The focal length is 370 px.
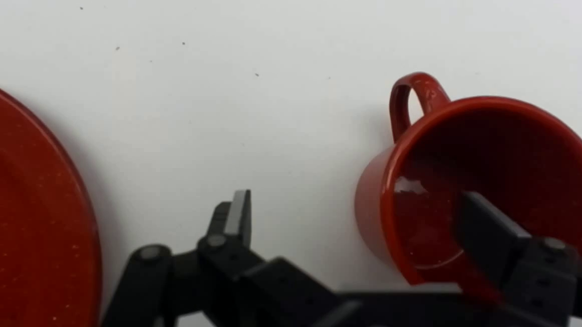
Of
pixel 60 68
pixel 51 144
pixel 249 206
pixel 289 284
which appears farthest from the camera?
pixel 60 68

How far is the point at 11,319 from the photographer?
0.688 ft

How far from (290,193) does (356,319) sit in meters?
0.153

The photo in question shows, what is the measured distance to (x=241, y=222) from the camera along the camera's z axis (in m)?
0.129

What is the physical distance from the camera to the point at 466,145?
0.670ft

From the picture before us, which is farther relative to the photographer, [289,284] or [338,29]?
[338,29]

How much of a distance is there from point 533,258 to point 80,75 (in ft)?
0.834

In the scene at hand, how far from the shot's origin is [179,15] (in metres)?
0.239

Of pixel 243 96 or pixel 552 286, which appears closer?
pixel 552 286

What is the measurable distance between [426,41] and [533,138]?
105mm

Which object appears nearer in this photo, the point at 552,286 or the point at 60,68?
the point at 552,286

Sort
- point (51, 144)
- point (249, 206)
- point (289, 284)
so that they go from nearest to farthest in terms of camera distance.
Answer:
1. point (289, 284)
2. point (249, 206)
3. point (51, 144)

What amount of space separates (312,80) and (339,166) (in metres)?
0.058

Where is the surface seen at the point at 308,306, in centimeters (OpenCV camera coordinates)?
(0.4, 3.2, 8.3)

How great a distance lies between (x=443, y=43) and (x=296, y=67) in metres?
0.097

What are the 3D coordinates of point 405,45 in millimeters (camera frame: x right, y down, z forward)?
(74, -77, 242)

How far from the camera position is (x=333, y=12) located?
0.243 metres

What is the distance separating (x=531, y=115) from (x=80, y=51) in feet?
0.831

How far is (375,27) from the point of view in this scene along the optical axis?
9.56 inches

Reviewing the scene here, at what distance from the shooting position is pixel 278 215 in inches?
8.89

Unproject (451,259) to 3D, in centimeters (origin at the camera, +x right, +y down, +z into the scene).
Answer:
(9.6, 5.7, 22.2)

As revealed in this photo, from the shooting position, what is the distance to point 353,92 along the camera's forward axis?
0.237m

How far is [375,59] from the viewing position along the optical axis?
240 millimetres
